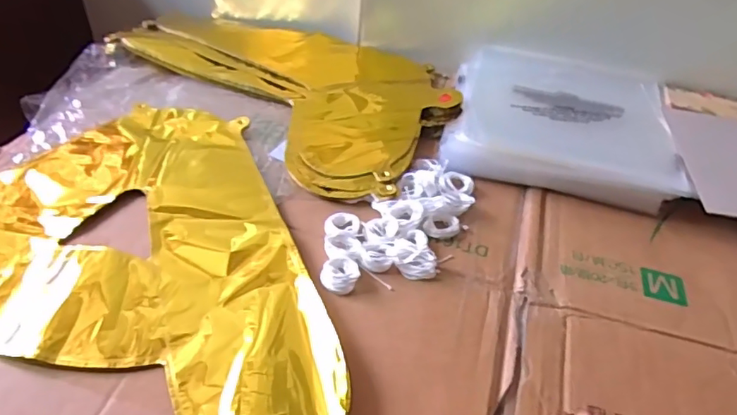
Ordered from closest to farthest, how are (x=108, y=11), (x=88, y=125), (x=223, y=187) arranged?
(x=223, y=187) → (x=88, y=125) → (x=108, y=11)

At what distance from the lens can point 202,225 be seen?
1.462 ft

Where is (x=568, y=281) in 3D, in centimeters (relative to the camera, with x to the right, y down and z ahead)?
(15.9, 5.9, 43.7)

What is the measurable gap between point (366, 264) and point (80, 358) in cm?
20.6

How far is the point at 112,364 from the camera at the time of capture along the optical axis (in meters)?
0.357

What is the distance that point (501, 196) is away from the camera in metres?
0.512

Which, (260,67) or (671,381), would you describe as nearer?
(671,381)

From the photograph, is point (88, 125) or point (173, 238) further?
point (88, 125)

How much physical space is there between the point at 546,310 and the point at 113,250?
33.6cm

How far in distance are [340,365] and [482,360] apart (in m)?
0.102

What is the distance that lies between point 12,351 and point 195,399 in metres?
0.131

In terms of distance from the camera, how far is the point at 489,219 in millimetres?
490

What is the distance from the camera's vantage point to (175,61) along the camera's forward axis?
2.122ft

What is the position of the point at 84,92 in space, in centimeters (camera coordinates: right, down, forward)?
(-30.4, -12.3, 58.7)

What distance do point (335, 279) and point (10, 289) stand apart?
23.2 centimetres

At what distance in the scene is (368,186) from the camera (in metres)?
0.489

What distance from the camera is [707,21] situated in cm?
66.7

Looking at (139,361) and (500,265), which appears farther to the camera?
(500,265)

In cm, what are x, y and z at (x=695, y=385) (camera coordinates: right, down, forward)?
(22.7, 12.3, 37.9)

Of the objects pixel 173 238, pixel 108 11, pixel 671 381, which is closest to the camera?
pixel 671 381

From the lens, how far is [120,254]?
1.381ft

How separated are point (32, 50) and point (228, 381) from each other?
0.803 metres

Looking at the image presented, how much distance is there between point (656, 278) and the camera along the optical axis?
1.464 ft
